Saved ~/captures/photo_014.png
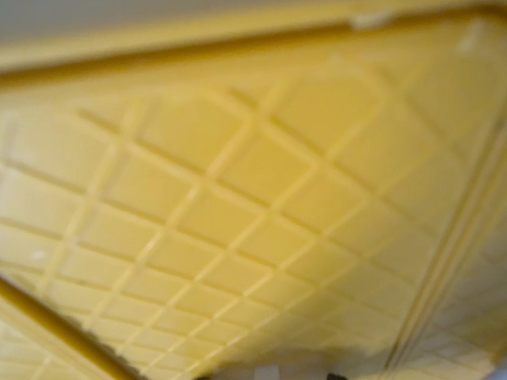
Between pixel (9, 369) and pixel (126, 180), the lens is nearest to pixel (126, 180).
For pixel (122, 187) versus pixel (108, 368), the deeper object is pixel (108, 368).
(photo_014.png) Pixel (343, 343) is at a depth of 85 mm.
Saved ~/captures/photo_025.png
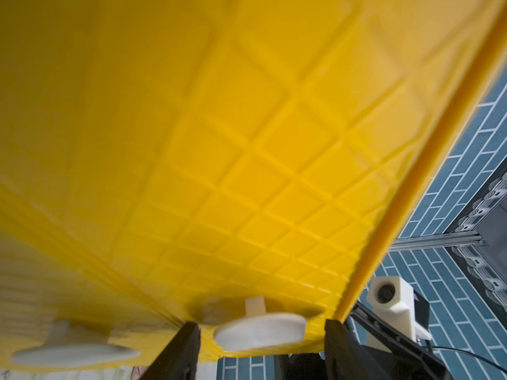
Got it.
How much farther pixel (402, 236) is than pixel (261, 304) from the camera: 688 mm.
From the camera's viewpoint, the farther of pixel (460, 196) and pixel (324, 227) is pixel (460, 196).
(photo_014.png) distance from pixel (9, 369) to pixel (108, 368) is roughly 21 mm
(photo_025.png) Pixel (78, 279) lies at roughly 66 mm from the camera.
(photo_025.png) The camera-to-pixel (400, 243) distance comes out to 767 mm.
